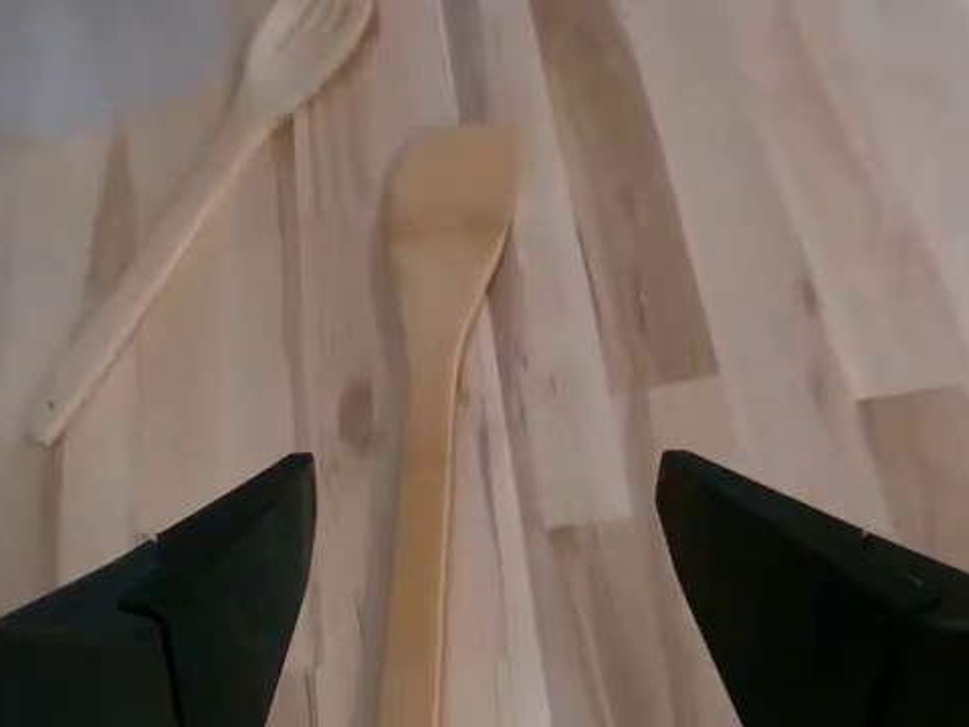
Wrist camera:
alignment move for the pale wooden utensil at (309,31) in cm? Round it. Digits only. Use signs: + is right and up. Answer: [-8, 10]
alignment move for the wooden spatula at (453,192) in cm? Round it. Digits only. Use signs: + is right and up. Answer: [0, 2]
how far do the fingers have to go forward to get to the wooden spatula at (453,192)
I need it in cm. Round it. Digits only. Answer: 23
gripper pushed 20 centimetres where it points... still short of the pale wooden utensil at (309,31)? Write 1 for yes and 0 for no. Answer: 1
